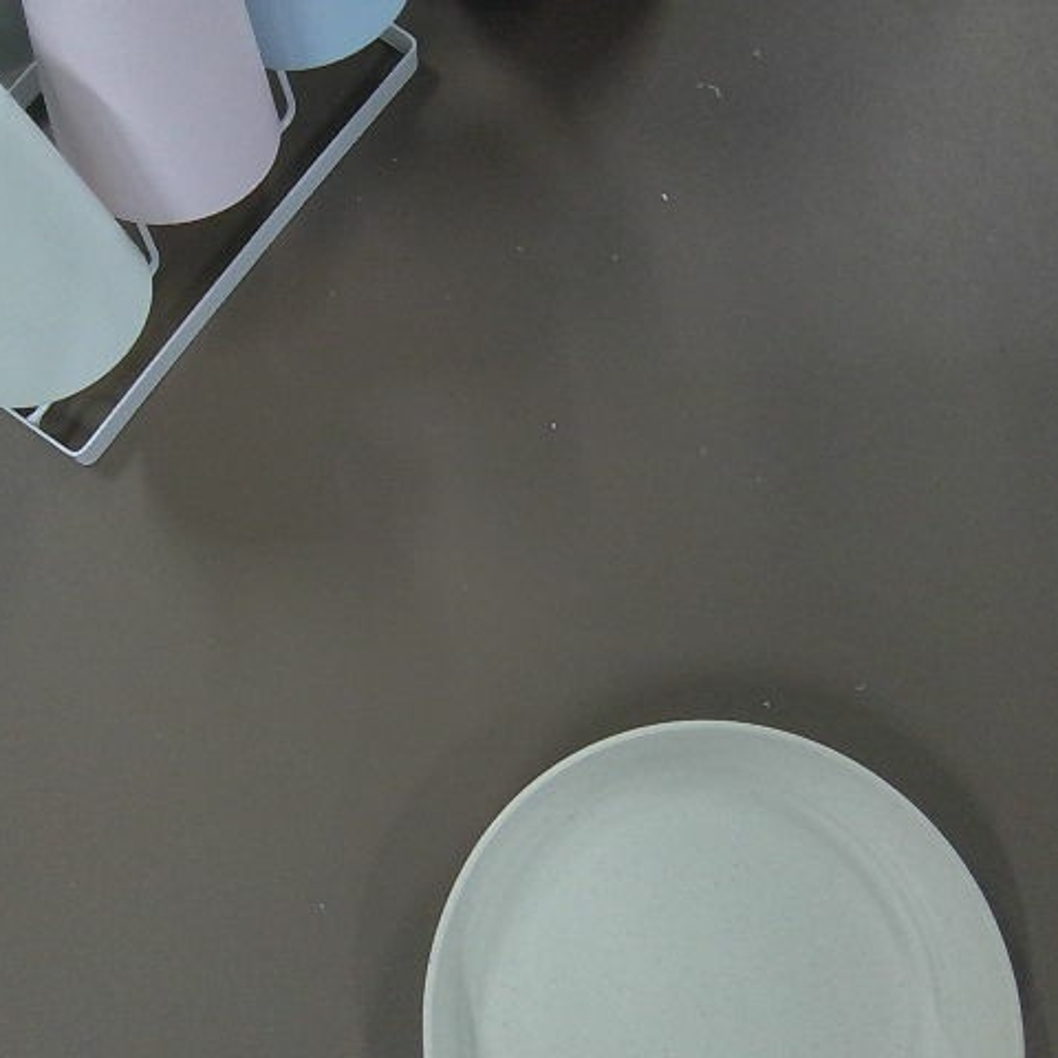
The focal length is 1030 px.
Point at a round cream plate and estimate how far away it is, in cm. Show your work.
Position in the image: (724, 904)
Edge pixels: (452, 889), (979, 889)
Size in the image = 979 - 452 = 527 px
Actual size: about 18.3 cm
Distance from the camera = focal length * actual size / size in the image = 1030 * 18.3 / 527 = 35.8 cm
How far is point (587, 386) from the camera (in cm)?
41.4
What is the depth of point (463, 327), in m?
0.421
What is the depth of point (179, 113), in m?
0.309
